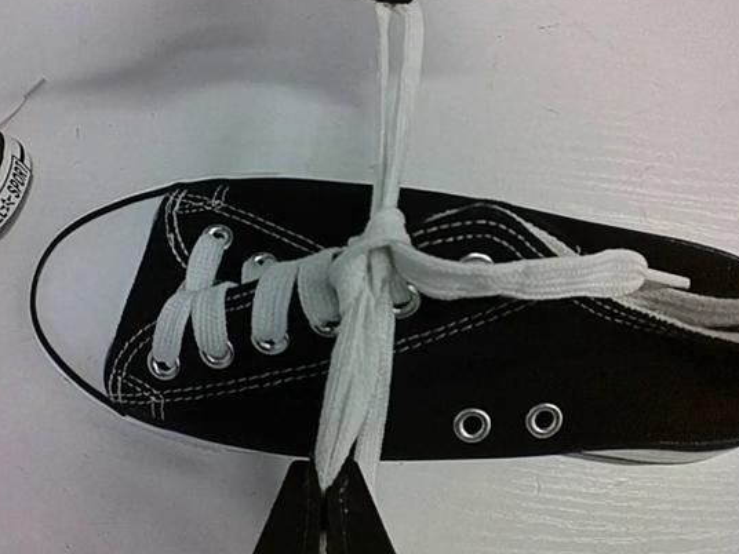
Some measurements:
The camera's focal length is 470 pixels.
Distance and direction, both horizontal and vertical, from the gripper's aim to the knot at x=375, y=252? Right: 0.9 centimeters, up: 4.6 centimeters
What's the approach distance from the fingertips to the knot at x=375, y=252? Roughly 1.7 centimeters
